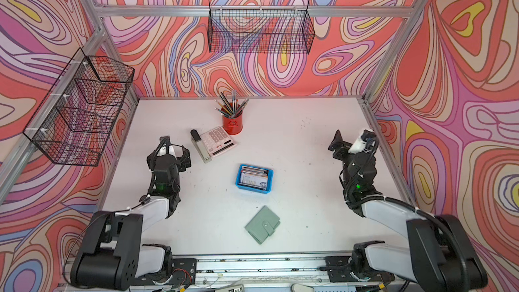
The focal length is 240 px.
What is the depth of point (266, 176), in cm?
91.9
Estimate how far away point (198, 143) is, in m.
1.01
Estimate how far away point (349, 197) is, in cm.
68.0
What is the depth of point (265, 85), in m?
1.24
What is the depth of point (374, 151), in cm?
60.2
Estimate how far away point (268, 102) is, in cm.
128.2
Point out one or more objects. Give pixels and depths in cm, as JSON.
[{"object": "red metal pen cup", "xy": [233, 126], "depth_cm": 105.2}, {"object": "grey stapler black tip", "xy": [193, 132], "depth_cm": 103.7}, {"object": "pink calculator", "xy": [216, 141], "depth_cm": 104.0}, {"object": "pens and pencils bunch", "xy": [234, 109], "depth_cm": 106.5}]
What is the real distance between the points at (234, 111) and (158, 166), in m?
0.47
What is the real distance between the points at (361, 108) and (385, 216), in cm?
76.0
